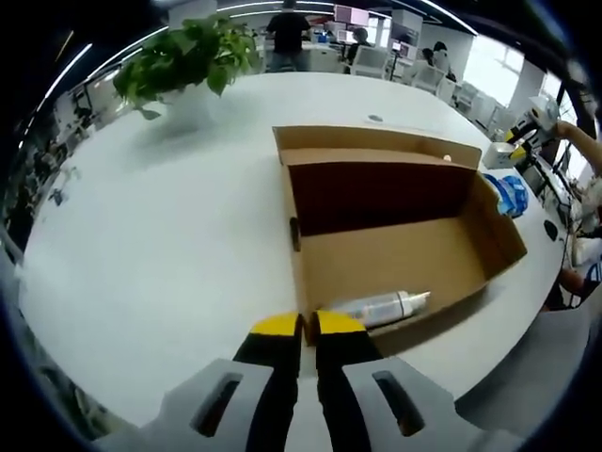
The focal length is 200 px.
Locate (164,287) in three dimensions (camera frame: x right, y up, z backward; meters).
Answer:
(-0.177, -0.078, -0.188)

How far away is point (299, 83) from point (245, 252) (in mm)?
705

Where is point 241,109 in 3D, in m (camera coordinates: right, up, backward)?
(-0.186, 0.317, -0.463)

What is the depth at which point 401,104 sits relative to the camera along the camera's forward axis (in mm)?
574

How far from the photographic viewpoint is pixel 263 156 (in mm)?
332

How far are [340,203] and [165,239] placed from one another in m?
0.24

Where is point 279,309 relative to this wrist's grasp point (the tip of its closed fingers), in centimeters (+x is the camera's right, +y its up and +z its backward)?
(-2.7, -3.7, -6.5)

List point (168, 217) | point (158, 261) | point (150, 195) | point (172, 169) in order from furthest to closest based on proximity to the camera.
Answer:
point (172, 169), point (150, 195), point (168, 217), point (158, 261)

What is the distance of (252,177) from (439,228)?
11.89 inches

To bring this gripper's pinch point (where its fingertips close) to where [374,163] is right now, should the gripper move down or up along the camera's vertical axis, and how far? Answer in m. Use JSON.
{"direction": "up", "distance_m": 0.114}

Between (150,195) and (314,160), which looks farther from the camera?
(150,195)

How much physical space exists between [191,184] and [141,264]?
15.5 cm

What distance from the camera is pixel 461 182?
0.23m

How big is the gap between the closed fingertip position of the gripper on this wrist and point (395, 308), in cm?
9.9

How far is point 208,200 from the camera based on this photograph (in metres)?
0.27

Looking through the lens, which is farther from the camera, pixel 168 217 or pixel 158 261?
pixel 168 217

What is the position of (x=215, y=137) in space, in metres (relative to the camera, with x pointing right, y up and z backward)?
(-0.202, 0.188, -0.373)

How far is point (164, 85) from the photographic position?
0.25 metres

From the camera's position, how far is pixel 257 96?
1.733 ft

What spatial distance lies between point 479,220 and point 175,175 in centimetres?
52.7

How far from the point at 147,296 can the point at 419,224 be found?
1.270ft

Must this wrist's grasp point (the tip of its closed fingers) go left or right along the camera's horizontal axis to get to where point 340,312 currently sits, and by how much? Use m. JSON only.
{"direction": "right", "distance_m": 0.031}

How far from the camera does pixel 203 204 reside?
0.865ft

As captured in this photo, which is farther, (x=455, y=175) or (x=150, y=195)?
(x=150, y=195)

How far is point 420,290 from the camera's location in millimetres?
200

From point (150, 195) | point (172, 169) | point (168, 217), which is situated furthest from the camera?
point (172, 169)

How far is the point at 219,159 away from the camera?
1.071 ft
